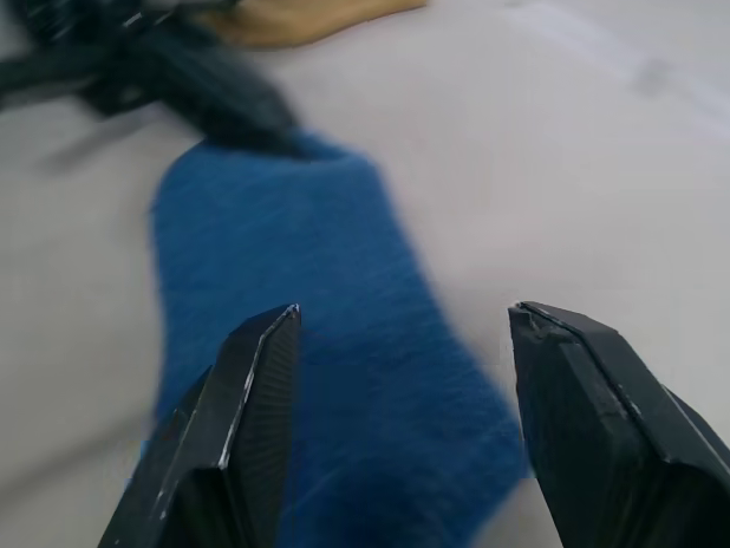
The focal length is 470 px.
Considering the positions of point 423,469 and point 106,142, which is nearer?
point 423,469

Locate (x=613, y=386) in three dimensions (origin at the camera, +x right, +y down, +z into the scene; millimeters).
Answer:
(35, 16, 66)

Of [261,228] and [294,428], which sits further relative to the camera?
[261,228]

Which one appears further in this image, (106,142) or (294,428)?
(106,142)

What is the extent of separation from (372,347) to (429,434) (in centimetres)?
2.6

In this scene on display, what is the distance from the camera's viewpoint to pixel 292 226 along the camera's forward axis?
144mm

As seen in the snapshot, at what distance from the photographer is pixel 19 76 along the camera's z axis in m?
0.147

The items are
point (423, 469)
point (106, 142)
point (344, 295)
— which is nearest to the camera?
point (423, 469)

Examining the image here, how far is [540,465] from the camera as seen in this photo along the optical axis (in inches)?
3.17

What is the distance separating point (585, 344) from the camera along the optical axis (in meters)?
0.074

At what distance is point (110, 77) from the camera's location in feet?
0.511

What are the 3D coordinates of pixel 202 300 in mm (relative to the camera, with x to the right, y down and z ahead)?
(-47, 8, 132)

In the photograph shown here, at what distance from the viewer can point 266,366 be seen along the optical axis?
75 millimetres

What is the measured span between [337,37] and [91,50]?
0.438ft

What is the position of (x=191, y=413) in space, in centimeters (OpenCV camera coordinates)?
(-2.4, 2.0, 6.5)

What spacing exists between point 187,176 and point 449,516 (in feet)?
0.426

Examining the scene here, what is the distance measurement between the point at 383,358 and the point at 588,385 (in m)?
0.058

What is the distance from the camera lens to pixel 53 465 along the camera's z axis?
0.361 feet

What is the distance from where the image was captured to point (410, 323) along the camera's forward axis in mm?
127

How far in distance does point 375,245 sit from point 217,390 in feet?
0.279

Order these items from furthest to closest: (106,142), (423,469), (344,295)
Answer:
1. (106,142)
2. (344,295)
3. (423,469)

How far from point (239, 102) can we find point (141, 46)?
0.036 meters

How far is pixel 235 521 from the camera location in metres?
0.062
